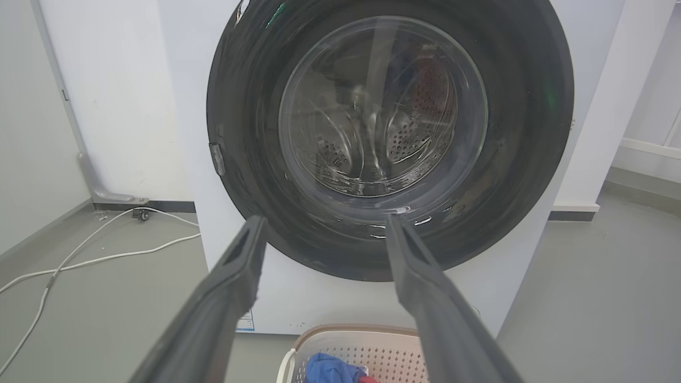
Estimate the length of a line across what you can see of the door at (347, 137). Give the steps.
Real size ≈ 49.0 cm
Opposite edges: (208, 137), (567, 137)
Size in the image = 567 - 208 = 359 px
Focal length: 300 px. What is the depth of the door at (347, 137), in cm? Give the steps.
Distance = focal length · real size / size in the image = 300 · 49.0 / 359 = 40.9 cm
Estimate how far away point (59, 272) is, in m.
0.891
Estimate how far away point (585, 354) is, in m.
0.655
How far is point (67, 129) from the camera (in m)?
1.031
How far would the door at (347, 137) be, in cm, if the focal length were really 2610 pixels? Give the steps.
Distance = focal length · real size / size in the image = 2610 · 49.0 / 359 = 356.2 cm
